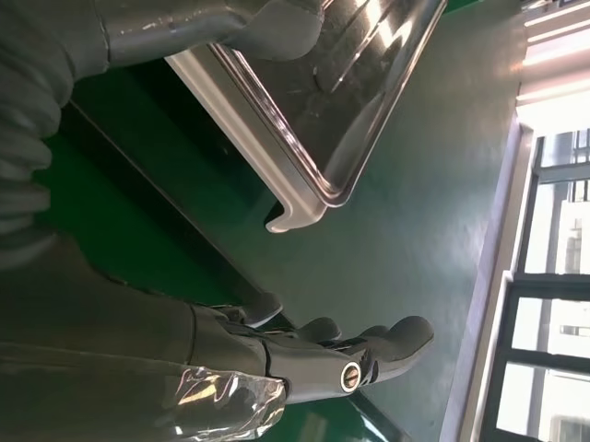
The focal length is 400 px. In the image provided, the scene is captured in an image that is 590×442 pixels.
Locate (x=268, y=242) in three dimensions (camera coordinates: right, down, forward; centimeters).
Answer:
(-1.9, 1.7, 30.3)

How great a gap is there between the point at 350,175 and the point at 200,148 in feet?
0.324

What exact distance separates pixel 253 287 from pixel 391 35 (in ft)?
0.732

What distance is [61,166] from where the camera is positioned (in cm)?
21.7

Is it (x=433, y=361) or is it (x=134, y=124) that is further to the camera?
(x=433, y=361)

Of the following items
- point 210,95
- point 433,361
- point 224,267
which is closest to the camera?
point 210,95

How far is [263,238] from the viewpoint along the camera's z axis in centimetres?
29.9

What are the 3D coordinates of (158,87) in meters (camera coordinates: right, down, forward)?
(-0.082, -0.080, 0.244)

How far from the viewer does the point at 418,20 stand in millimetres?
337

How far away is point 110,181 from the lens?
0.235 metres

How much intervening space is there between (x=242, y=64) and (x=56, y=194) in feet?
0.389

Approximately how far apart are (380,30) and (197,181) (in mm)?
180

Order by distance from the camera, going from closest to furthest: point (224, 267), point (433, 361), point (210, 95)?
point (210, 95) → point (224, 267) → point (433, 361)

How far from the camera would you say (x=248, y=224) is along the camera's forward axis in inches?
11.36

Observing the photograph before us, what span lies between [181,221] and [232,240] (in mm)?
40

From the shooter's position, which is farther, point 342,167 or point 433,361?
point 433,361

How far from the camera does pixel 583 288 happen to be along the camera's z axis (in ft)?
6.828

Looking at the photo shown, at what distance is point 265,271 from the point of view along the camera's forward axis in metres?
0.298

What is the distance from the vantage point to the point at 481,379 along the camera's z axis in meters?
1.953

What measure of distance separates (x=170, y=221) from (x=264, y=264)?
78 mm

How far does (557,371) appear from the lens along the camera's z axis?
1995 millimetres

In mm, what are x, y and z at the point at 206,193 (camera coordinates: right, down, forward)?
(-57, -18, 264)

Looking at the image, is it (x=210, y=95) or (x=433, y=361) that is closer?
(x=210, y=95)
